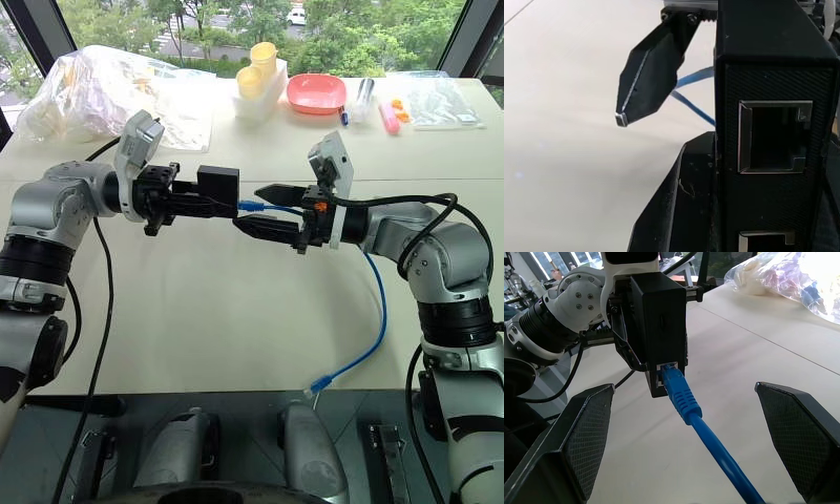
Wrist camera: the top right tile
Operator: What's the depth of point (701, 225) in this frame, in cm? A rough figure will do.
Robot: That's 6 centimeters.
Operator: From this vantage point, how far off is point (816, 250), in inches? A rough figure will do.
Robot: That's 3 inches.
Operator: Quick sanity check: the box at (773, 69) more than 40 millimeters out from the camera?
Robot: Yes.
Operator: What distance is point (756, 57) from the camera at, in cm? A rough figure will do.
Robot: Estimated at 6 centimeters.
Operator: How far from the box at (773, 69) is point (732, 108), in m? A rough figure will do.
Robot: About 0.01 meters, straight-line.
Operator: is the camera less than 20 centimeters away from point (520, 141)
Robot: No.
